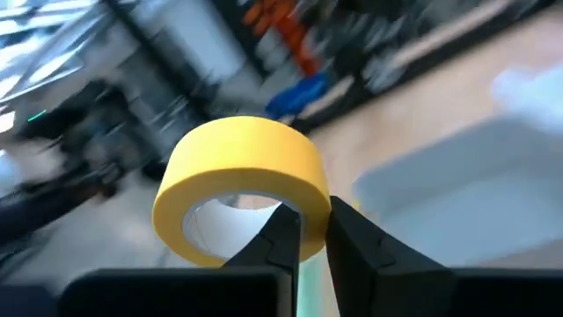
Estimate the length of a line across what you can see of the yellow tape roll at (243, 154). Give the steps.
Physical span ≈ 4.9 cm
Edge pixels: (156, 196), (326, 184)
Span in pixels = sqrt((326 - 156)^2 + (196 - 184)^2) = 170 px
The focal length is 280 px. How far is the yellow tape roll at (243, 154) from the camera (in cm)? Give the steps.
Depth = focal length * physical span / span in pixels = 280 * 4.9 / 170 = 8.1 cm
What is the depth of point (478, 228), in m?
0.304
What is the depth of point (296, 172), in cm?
8.1
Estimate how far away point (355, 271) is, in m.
0.068
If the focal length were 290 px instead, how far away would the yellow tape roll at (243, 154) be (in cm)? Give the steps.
Depth = focal length * physical span / span in pixels = 290 * 4.9 / 170 = 8.4 cm
